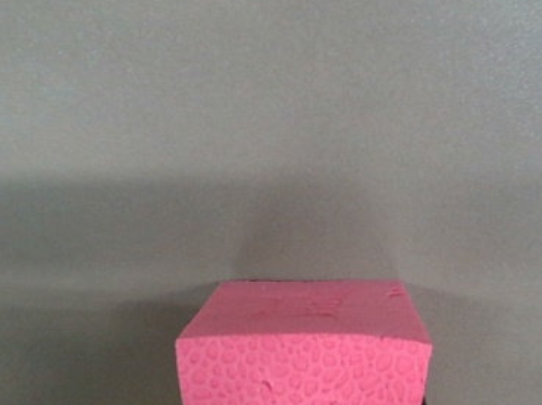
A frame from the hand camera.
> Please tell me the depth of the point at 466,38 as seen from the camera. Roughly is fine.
The point at 466,38 sits about 17 centimetres away.
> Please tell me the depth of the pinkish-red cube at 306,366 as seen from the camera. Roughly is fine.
The pinkish-red cube at 306,366 sits about 13 centimetres away.
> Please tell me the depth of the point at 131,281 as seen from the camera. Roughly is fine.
The point at 131,281 sits about 20 centimetres away.
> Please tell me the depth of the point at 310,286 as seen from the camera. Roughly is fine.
The point at 310,286 sits about 18 centimetres away.
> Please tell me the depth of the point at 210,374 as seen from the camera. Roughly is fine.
The point at 210,374 sits about 13 centimetres away.
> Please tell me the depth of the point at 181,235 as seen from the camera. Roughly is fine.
The point at 181,235 sits about 20 centimetres away.
